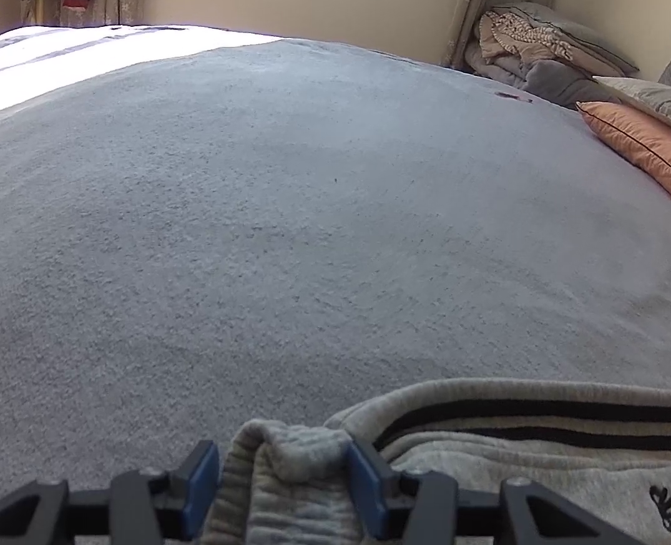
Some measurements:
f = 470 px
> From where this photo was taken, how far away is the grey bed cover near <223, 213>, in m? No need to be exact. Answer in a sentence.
Measured from the camera, the grey bed cover near <223, 213> is 0.31 meters away.
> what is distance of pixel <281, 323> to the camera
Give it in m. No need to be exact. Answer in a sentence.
The photo places pixel <281, 323> at a depth of 0.23 meters.
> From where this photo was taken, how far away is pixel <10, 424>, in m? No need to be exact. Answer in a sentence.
Looking through the camera, pixel <10, 424> is about 0.15 meters away.
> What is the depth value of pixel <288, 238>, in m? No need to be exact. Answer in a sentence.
Relative to the camera, pixel <288, 238> sits at a depth of 0.30 meters.
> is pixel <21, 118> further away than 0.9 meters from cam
No.
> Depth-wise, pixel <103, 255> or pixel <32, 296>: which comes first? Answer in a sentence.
Of the two, pixel <103, 255> and pixel <32, 296>, the one nearest the camera is pixel <32, 296>.
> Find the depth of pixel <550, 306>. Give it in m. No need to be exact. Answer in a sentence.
Measured from the camera, pixel <550, 306> is 0.30 meters away.
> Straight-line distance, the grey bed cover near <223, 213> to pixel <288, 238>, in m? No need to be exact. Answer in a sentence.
The distance separating the grey bed cover near <223, 213> and pixel <288, 238> is roughly 0.05 meters.
